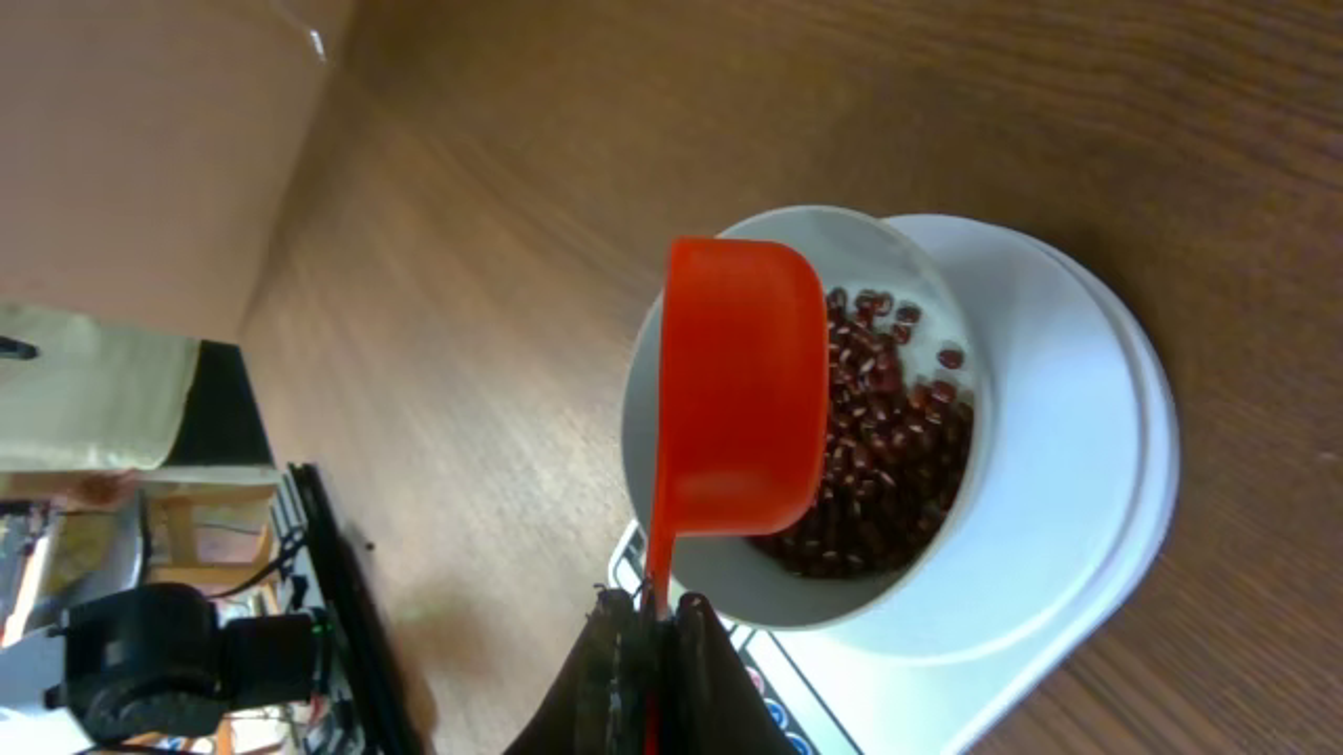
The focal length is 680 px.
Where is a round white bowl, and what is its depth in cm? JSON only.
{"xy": [861, 254], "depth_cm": 20.7}
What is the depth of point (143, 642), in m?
0.411
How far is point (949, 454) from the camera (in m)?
0.198
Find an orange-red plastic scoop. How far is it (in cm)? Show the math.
Pixel: (743, 384)
Opposite edges: (660, 425), (823, 435)
Span in the image = sqrt((823 - 660)^2 + (435 - 425)^2) = 163 px
True span ≈ 2.5 cm
Depth = focal length * true span / span in the image = 680 * 2.5 / 163 = 10.4 cm
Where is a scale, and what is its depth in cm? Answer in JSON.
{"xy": [888, 682], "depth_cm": 22.0}
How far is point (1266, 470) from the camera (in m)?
0.183
